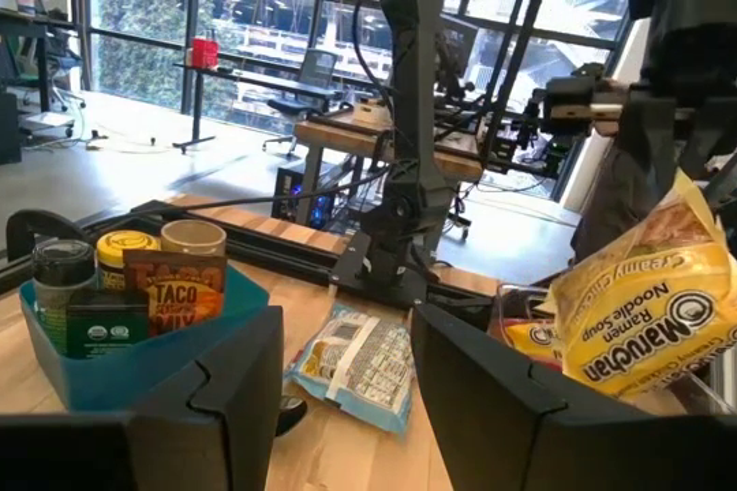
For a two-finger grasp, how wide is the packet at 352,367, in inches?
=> about 3.9 inches
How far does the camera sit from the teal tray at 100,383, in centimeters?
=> about 31.8 centimeters
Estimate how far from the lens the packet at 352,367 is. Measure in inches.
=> about 15.3 inches
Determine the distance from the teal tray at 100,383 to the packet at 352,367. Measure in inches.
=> about 8.0 inches
